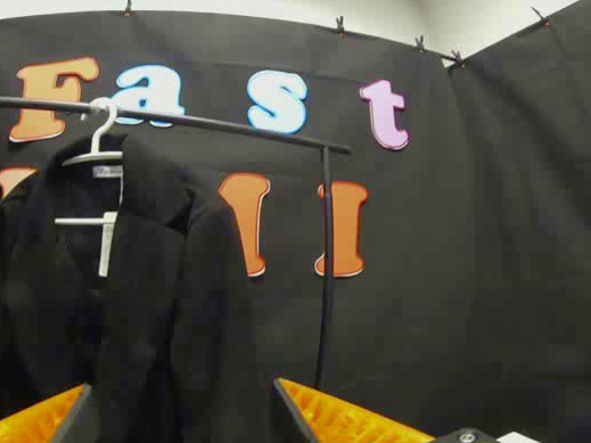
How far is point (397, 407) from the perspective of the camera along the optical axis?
1.178m

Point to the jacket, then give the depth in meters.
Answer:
[129, 334], 0.382 meters

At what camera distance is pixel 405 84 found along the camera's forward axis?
1.293 metres

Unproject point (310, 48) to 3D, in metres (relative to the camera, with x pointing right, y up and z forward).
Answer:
(0.095, 0.682, 1.168)

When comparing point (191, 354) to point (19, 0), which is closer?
point (191, 354)

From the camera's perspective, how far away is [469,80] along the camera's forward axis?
4.472 ft

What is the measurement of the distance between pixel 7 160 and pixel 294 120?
896 millimetres

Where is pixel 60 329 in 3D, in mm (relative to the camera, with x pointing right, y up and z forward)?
(-318, -181, 414)

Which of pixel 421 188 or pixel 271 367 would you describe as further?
pixel 421 188

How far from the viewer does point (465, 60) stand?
137.4 cm

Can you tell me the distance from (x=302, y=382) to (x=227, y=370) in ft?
2.447

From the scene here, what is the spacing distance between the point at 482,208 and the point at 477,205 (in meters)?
0.026

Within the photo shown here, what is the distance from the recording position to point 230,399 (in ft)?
1.267

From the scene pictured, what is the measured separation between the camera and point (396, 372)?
117.6 centimetres

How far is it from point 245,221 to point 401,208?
1.787 ft

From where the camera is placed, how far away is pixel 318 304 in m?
1.069

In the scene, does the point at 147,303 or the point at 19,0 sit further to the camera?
the point at 19,0

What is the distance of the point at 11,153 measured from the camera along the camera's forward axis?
0.811 metres
